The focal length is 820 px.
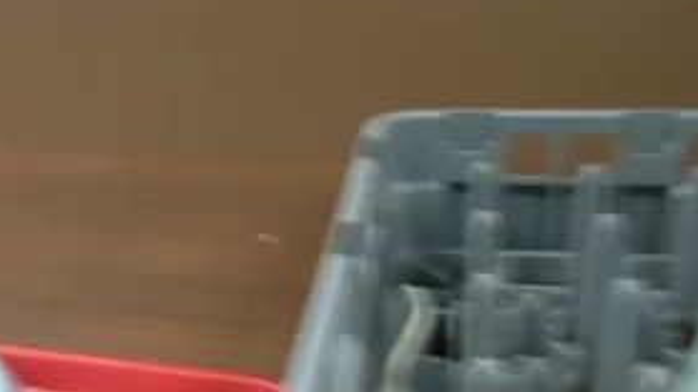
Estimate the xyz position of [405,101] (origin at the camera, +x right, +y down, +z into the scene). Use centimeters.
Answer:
(4.2, -7.1, 61.9)

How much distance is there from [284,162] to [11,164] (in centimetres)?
23.6

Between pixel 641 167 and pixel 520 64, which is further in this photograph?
pixel 520 64

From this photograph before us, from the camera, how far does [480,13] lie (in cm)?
58.0

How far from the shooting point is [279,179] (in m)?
0.626

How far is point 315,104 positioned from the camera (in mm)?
634

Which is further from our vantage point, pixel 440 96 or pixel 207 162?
pixel 207 162

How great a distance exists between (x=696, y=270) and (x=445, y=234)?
0.433 feet

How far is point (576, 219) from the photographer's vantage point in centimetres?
44.8

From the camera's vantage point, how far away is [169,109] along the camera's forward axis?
0.661m

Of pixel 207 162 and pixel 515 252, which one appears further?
pixel 207 162

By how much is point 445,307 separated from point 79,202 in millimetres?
313

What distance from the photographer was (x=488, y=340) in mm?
383

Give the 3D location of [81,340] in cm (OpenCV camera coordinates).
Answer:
(-14.8, 8.0, 44.5)

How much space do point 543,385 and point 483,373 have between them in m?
0.038

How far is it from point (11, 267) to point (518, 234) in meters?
0.322

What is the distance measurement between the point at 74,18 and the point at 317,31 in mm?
202

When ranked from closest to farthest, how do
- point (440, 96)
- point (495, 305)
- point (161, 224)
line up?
1. point (495, 305)
2. point (161, 224)
3. point (440, 96)

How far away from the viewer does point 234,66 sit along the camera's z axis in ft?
2.079

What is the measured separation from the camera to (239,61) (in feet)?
2.072

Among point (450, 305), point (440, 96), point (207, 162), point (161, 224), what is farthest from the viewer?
point (207, 162)

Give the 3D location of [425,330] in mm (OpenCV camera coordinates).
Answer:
(37, 65, 399)

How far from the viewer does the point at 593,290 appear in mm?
406
